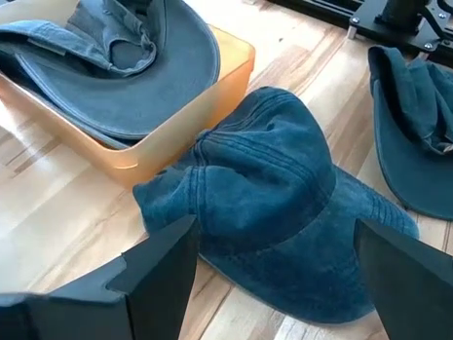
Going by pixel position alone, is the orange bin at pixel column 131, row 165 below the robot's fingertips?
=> No.
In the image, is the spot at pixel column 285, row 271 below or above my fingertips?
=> In the image, the spot at pixel column 285, row 271 is below the fingertips.
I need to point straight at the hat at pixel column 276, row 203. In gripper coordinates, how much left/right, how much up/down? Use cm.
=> Aligning the claw with the hat at pixel column 276, row 203 in gripper coordinates takes 0.5 cm to the right and 3.8 cm down.
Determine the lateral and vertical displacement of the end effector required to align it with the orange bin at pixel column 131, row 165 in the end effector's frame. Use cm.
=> Move 10.9 cm to the left and 2.1 cm down.
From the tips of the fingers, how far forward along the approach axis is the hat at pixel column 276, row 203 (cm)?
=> The hat at pixel column 276, row 203: 10.9 cm.
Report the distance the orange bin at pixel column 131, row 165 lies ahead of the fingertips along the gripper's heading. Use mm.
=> Still 145 mm.
